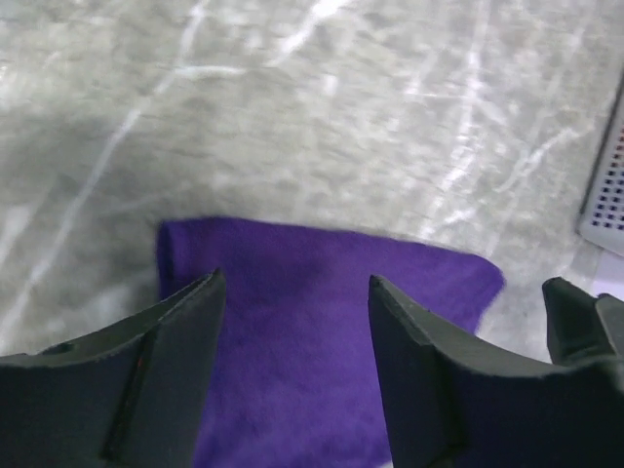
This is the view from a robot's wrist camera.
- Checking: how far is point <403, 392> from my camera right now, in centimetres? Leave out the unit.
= 9.6
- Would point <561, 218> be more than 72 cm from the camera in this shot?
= no
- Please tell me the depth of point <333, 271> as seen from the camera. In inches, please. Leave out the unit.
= 8.5
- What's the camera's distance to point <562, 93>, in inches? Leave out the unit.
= 14.4
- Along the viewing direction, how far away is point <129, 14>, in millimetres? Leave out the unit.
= 129
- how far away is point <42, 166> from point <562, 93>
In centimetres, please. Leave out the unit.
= 42.7
